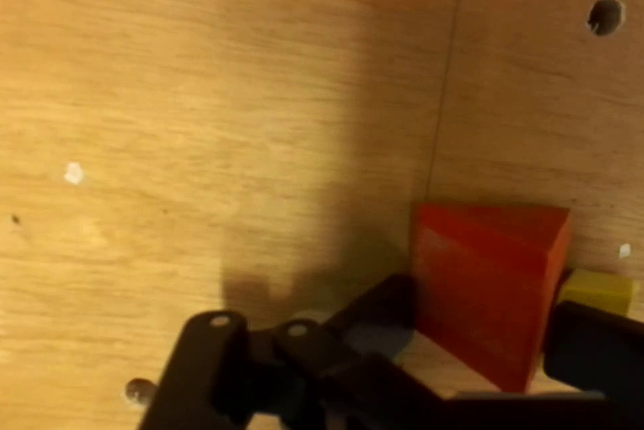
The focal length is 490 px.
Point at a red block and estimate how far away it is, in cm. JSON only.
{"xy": [488, 249], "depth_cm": 12.5}
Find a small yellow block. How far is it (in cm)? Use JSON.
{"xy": [601, 290], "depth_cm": 14.0}
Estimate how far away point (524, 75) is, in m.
0.14
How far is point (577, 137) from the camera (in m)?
0.14
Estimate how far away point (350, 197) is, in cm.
14.2
